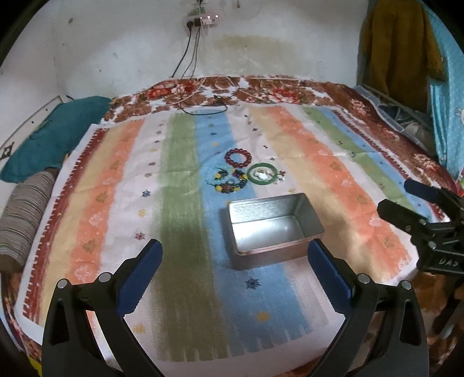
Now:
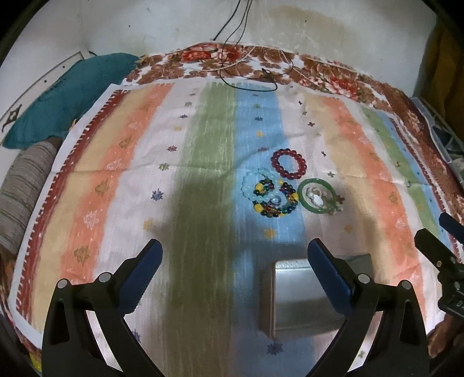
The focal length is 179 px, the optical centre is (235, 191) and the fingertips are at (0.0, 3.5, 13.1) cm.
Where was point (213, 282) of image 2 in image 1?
[193, 239]
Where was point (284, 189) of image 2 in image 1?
[236, 174]
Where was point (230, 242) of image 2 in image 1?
[202, 212]
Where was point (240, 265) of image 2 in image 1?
[211, 224]
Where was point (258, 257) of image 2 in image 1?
[223, 218]
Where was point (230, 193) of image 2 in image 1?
[197, 184]
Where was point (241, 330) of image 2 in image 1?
[221, 270]
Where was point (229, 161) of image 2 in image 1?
[194, 164]
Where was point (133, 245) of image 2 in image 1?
[133, 228]
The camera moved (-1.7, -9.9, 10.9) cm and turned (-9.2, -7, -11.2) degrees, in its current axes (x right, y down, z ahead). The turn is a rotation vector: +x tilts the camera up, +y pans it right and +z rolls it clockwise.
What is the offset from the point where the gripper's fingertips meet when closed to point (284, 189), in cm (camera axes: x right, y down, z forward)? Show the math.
In image 1: (236, 174)
Lens distortion: small
With the camera's turn undone = (236, 174) rotated by (9.2, 7, 11.2) degrees = (265, 147)
Disparity in y = 147 - 189 = -42 px
Pixels from centre = 147 - 191 = -44 px
Depth = (focal length · move down - pixels from centre · move ahead) / disparity = (179 · (-9.9) - (-44) · 10.9) / (-42) = (-1772.1 - (-479.6)) / (-42) = -1292.5 / (-42) = 30.8 cm
Right of the camera ≈ 8.8 cm
Down from the camera ≈ -0.3 cm
Offset = (right, down, depth) - fingertips = (8.8, -0.3, 30.8) - (0.0, 3.5, 13.1) = (8.8, -3.8, 17.7) cm
Between the fingers? no
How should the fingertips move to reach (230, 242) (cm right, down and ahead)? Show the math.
In image 1: (202, 212)
Lens distortion: small
With the camera's turn undone = (202, 212) rotated by (9.2, 7, 11.2) degrees = (224, 179)
Disparity in y = 179 - 242 = -63 px
Pixels from centre = 179 - 191 = -12 px
Depth = (focal length · move down - pixels from centre · move ahead) / disparity = (179 · (-9.9) - (-12) · 10.9) / (-63) = (-1772.1 - (-130.8)) / (-63) = -1641.3 / (-63) = 26.1 cm
Right of the camera ≈ -0.7 cm
Down from the camera ≈ 7.6 cm
Offset = (right, down, depth) - fingertips = (-0.7, 7.6, 26.1) - (0.0, 3.5, 13.1) = (-0.7, 4.1, 13.0) cm
Between the fingers? no
